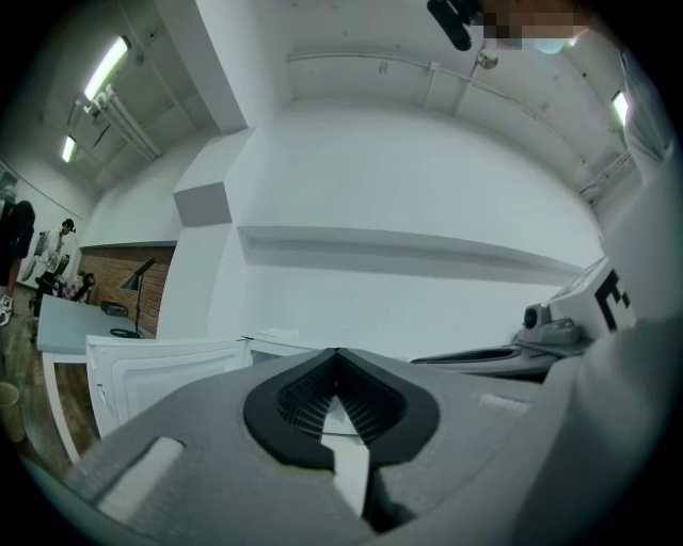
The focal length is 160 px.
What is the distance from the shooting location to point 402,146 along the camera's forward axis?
866 millimetres

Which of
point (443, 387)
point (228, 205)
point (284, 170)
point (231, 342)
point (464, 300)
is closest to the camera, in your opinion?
point (443, 387)

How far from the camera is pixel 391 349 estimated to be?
2.260ft

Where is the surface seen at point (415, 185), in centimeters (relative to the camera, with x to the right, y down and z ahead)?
(41.7, -45.7, 75.7)

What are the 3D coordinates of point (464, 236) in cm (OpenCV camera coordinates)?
(62.2, -16.5, 66.2)

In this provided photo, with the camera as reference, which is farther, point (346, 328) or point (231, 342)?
point (346, 328)

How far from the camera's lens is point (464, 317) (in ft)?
2.331

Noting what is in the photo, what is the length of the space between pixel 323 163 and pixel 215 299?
901 millimetres

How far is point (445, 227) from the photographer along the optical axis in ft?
2.221

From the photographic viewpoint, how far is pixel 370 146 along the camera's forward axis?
864mm

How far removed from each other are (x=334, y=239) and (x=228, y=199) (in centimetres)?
55.8

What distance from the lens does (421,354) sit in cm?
67.2

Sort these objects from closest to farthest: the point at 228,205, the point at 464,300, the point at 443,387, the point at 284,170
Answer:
the point at 443,387, the point at 228,205, the point at 464,300, the point at 284,170

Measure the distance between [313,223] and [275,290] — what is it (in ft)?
1.277

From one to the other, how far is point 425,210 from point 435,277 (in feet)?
1.164

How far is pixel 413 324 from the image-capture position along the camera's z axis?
0.717 meters

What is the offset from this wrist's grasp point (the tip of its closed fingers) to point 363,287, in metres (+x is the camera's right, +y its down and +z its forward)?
(0.116, 0.034, 0.671)

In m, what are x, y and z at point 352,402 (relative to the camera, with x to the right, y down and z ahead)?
(0.009, 0.079, 0.079)

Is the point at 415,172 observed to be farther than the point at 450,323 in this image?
Yes

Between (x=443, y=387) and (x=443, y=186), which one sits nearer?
(x=443, y=387)

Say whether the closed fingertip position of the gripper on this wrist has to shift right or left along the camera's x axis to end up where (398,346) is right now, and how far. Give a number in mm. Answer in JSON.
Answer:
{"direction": "right", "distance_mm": 277}

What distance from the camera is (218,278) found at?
623 millimetres

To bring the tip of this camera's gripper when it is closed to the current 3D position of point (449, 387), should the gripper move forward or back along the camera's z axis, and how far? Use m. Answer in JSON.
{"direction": "back", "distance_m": 0.062}

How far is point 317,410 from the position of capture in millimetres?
78

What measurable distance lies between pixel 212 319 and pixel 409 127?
177.9cm

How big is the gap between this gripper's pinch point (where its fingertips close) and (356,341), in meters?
0.665

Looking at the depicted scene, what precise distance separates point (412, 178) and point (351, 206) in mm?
407
